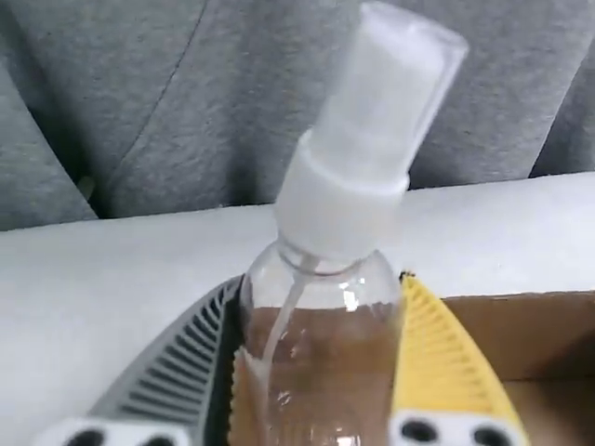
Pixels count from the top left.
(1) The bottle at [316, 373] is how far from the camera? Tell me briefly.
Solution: Estimated at 9.6cm.
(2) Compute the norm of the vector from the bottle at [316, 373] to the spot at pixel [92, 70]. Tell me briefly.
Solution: Best guess: 19.2cm.
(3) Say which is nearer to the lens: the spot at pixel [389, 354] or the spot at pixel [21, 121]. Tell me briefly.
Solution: Closer: the spot at pixel [389, 354]
